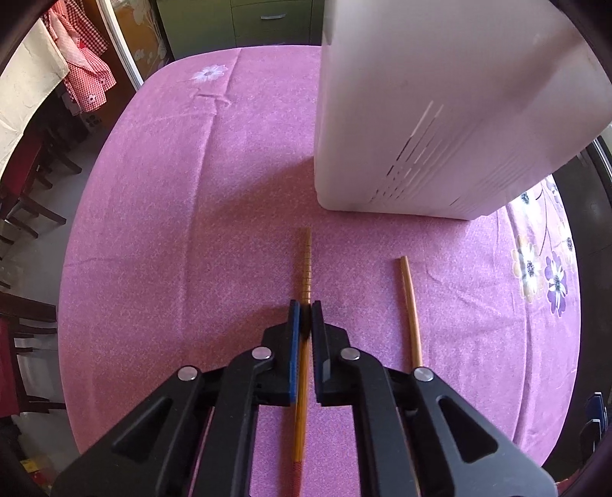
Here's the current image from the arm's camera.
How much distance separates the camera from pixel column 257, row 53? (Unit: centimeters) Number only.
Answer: 20.9
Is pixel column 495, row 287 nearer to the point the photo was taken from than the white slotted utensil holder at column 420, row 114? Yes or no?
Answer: No.
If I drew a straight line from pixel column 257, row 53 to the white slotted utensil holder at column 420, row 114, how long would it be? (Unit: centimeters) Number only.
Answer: 26.3
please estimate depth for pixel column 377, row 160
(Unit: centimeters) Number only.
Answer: 9.2
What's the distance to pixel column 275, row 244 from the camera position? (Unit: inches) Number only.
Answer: 5.5
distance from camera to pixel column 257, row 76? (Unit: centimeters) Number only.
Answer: 19.1
